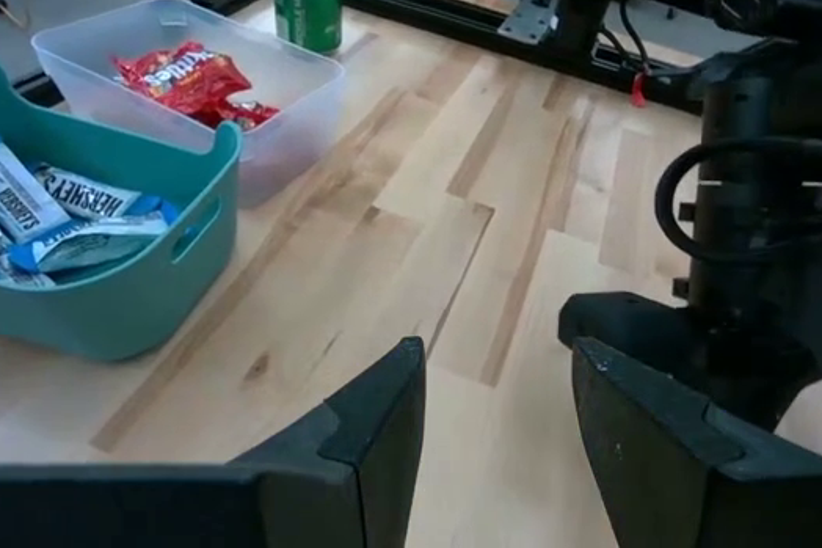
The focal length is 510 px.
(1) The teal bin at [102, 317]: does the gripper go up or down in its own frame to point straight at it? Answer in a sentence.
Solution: In the gripper frame, pointing straight at the teal bin at [102, 317] requires the gripper to move down.
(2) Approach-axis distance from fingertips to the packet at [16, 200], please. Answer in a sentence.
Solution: Along the tool axis, the packet at [16, 200] sits beyond the tool tip by 201 mm.
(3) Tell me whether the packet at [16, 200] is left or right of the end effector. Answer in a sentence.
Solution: Relative to my fingers, the packet at [16, 200] is on my left.
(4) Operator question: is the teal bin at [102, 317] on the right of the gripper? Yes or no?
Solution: No
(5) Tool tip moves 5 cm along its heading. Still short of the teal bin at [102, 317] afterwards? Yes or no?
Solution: Yes
